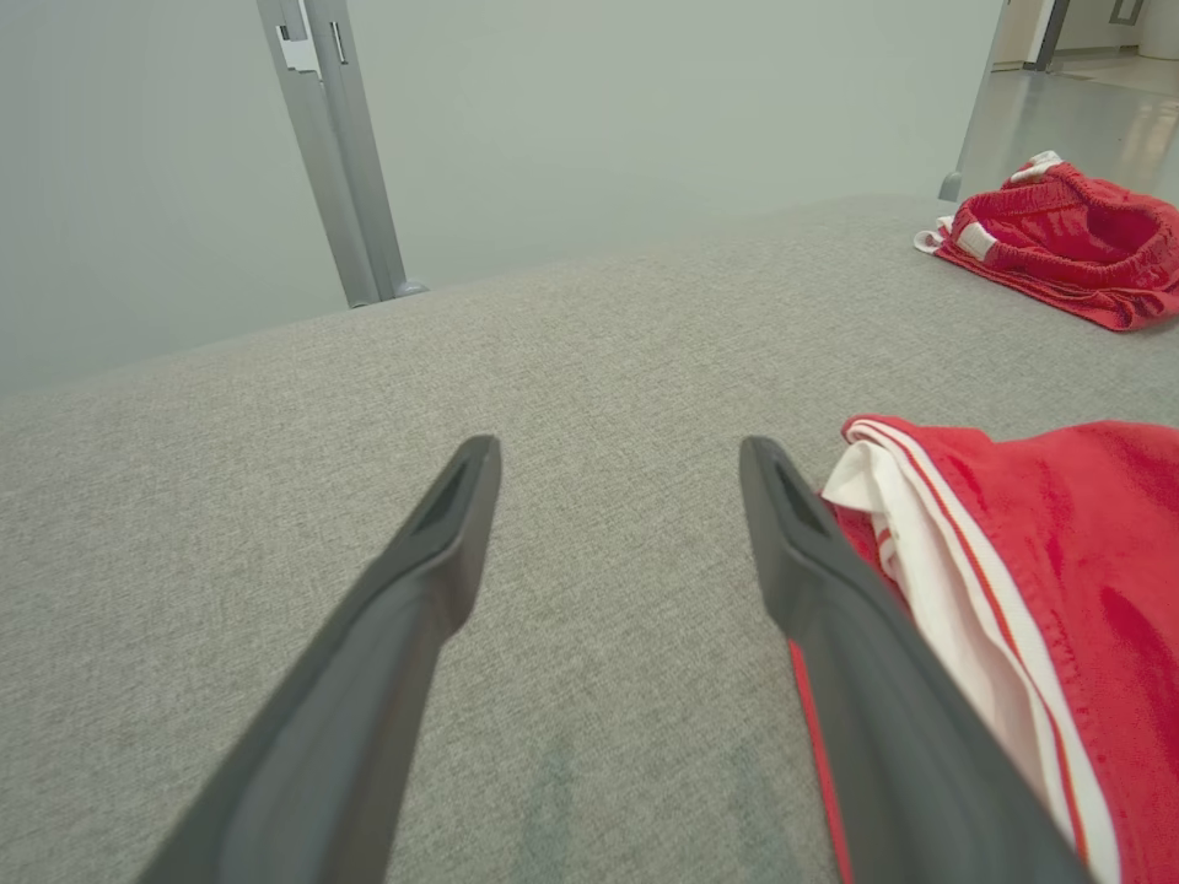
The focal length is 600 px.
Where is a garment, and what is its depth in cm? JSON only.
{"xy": [1069, 237], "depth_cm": 34.7}
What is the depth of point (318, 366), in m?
0.277
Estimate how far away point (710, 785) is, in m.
0.144
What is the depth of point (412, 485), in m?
0.216
